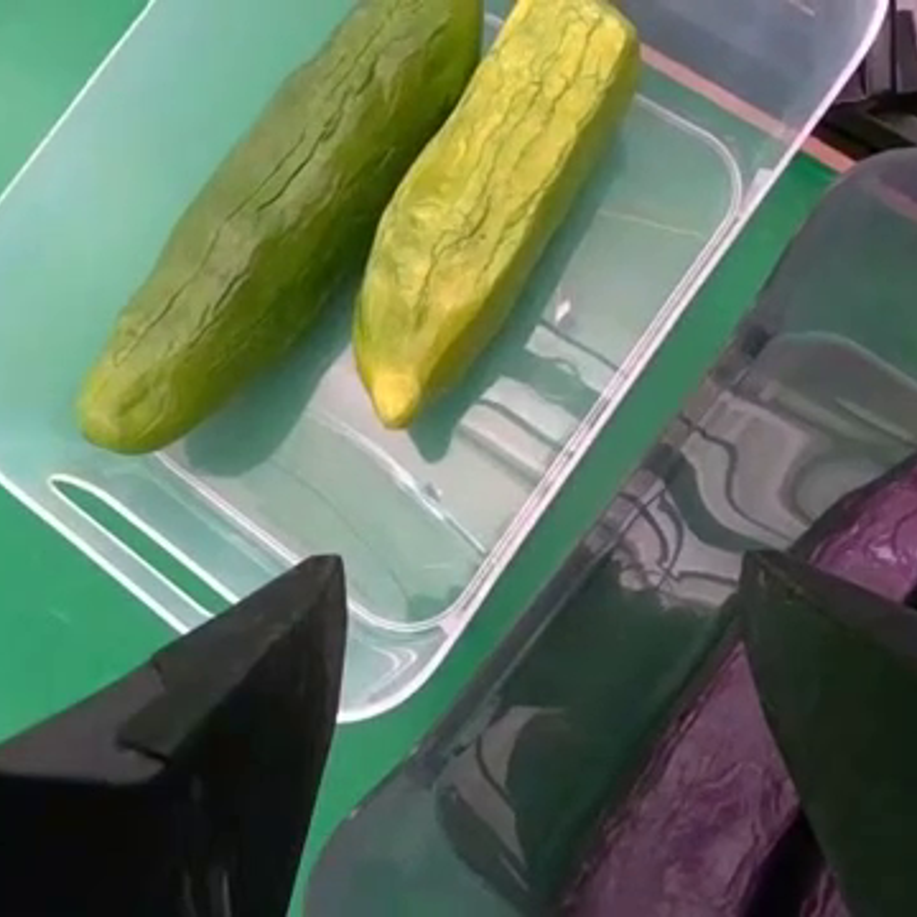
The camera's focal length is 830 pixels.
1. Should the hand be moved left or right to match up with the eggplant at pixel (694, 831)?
right
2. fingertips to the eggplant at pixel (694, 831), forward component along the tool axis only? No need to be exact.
about 4 centimetres
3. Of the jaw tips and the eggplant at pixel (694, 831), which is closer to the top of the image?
the jaw tips
